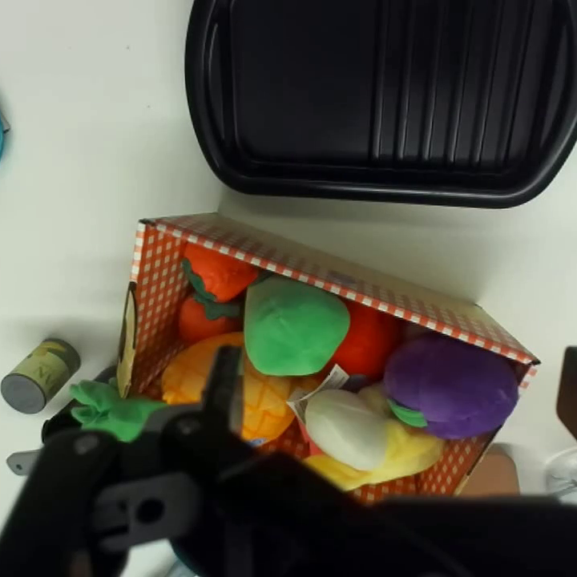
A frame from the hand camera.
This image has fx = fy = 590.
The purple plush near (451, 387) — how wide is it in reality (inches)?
3.2in
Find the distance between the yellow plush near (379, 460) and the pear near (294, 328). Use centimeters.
11.0cm
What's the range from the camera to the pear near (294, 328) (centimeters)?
35.5cm
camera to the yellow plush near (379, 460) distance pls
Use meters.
0.386m
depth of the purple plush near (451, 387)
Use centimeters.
36.1cm
